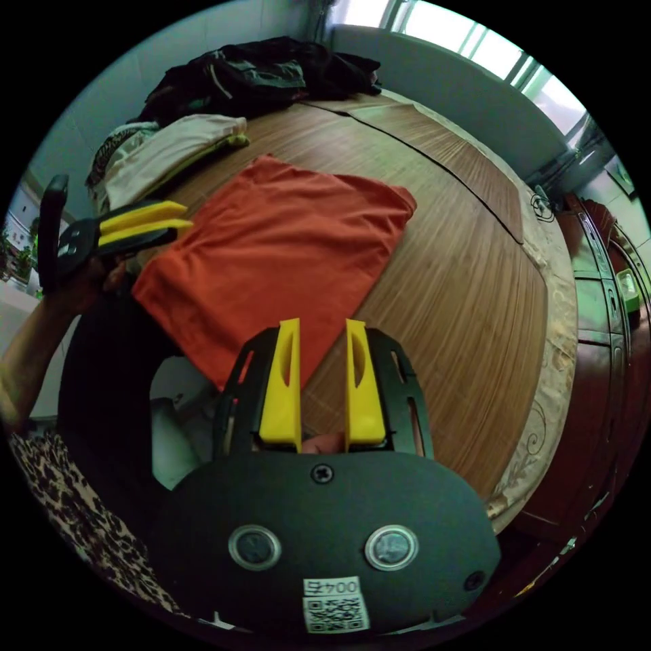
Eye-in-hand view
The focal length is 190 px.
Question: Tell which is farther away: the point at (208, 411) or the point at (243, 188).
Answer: The point at (208, 411) is further away.

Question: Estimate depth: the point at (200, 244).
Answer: Approximately 30.2 cm.

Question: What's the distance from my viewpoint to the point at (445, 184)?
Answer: 45.3 cm or so.

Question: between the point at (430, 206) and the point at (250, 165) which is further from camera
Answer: The point at (430, 206), it's more distant.

